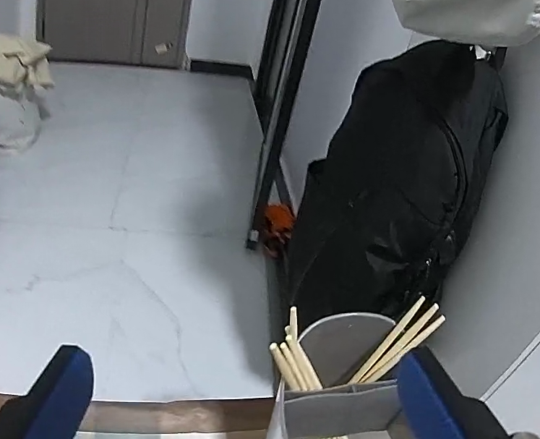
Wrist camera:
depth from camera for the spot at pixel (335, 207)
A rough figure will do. About 24 in.
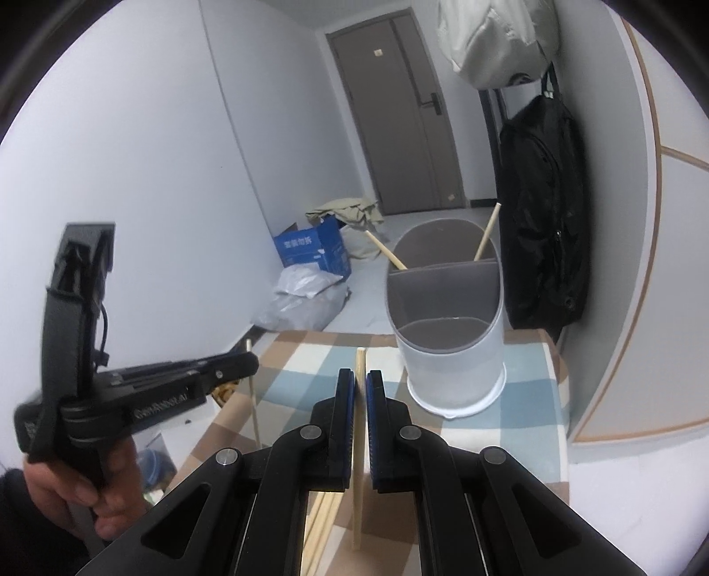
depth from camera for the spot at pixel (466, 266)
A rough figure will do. About 9 in.
